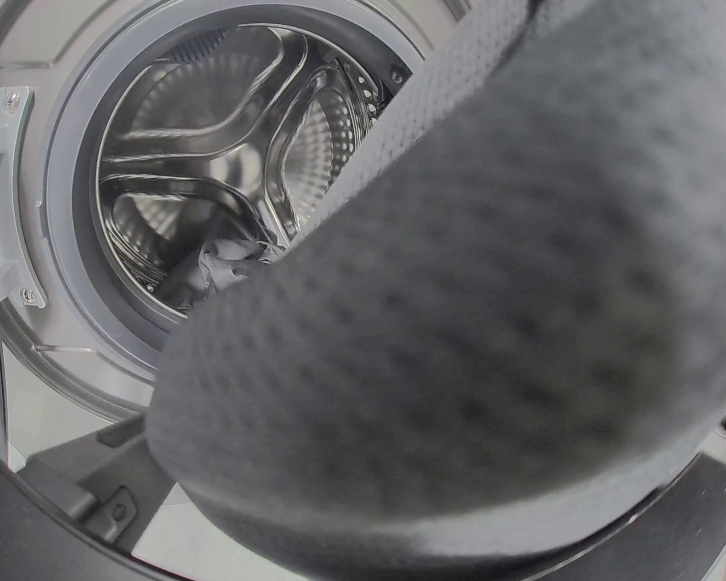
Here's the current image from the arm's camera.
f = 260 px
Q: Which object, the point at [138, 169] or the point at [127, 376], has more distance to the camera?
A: The point at [138, 169].
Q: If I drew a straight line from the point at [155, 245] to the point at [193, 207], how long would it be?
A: Approximately 0.098 meters.
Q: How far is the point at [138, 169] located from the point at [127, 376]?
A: Approximately 0.319 meters.
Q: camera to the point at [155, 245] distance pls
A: Approximately 0.354 meters.
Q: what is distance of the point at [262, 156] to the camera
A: Approximately 0.357 meters.
